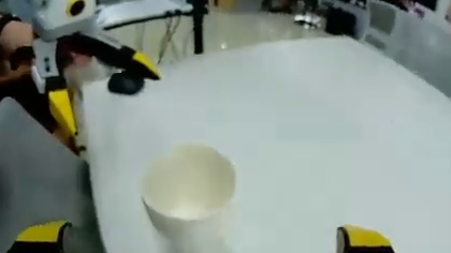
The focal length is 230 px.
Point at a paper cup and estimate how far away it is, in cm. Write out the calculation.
Pixel: (188, 185)
Edges: (142, 189), (232, 196)
Size in the image = sqrt((232 - 142)^2 + (196 - 189)^2) = 90 px
Physical size: about 6.6 cm
Depth = focal length * physical size / size in the image = 230 * 6.6 / 90 = 16.9 cm
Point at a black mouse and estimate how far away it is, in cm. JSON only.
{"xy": [127, 84], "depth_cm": 48.3}
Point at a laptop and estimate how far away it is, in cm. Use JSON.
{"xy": [172, 1], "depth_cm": 60.7}
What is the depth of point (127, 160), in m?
0.334
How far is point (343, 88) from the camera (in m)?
0.506
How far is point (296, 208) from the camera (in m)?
0.261
